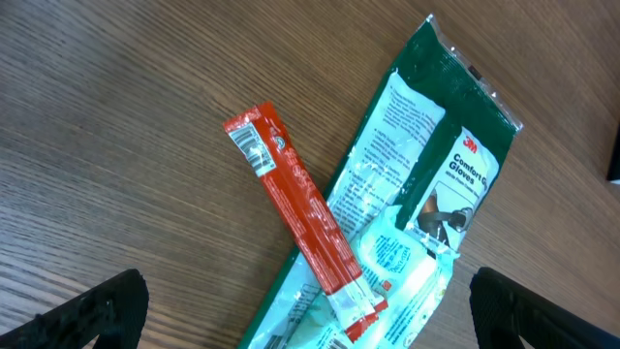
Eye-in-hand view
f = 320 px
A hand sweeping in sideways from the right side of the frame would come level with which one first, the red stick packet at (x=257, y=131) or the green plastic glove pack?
The green plastic glove pack
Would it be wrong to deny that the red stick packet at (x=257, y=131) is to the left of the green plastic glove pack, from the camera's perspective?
Yes
